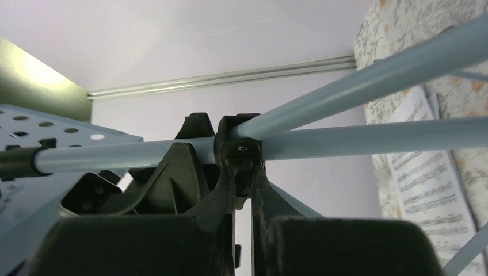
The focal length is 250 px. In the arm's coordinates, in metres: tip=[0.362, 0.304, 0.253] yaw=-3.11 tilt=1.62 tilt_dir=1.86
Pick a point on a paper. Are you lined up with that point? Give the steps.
Paper: pixel (433, 206)
Going straight down, the gripper lands at: (245, 171)
Error right in the picture ≈ 0.308 m
Error up in the picture ≈ -0.022 m
Picture right, in the arm's axes = (cos(yaw), sin(yaw)) = (cos(-3.11), sin(-3.11)) = (-1.000, -0.032)
Picture up, in the arm's axes = (-sin(yaw), cos(yaw)) = (0.032, -1.000)
Move = error right * picture right + error up * picture up = 0.308 * (-1.000, -0.032) + (-0.022) * (0.032, -1.000) = (-0.309, 0.012) m
New position = tip + move = (0.362, 0.304) + (-0.309, 0.012) = (0.053, 0.316) m
Length of the move = sqrt((-0.309)^2 + 0.012^2) = 0.309 m
Lined up (within 0.02 m)? 0.309 >= 0.02, so no
